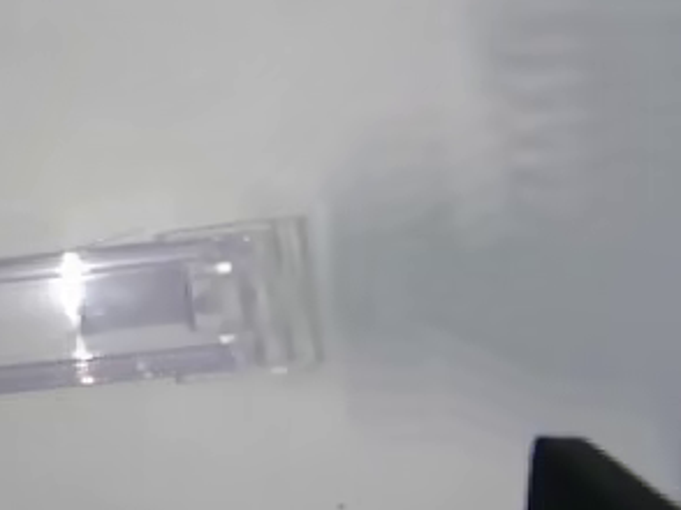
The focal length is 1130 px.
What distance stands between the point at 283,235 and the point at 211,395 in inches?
1.77

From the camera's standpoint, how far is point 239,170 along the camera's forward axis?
0.918ft

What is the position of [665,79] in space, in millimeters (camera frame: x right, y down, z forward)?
(76, -41, 278)

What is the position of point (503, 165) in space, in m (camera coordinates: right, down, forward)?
(0.039, -0.022, 0.280)

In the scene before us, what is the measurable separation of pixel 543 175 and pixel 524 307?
33 millimetres

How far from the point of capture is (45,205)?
28.1cm

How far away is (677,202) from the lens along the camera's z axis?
0.921ft

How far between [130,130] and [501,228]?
0.310 feet

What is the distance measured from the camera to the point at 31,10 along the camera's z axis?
0.903 feet

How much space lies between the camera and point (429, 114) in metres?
0.278

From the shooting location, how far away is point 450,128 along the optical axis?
27.9 centimetres

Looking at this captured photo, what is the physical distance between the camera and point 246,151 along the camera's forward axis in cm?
27.9

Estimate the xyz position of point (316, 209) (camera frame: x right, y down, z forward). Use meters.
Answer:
(-0.006, -0.011, 0.281)

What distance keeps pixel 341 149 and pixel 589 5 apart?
0.219 feet

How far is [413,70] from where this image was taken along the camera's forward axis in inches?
10.91

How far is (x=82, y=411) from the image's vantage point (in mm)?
286

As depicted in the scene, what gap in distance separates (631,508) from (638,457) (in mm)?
193

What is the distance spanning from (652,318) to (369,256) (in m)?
0.070
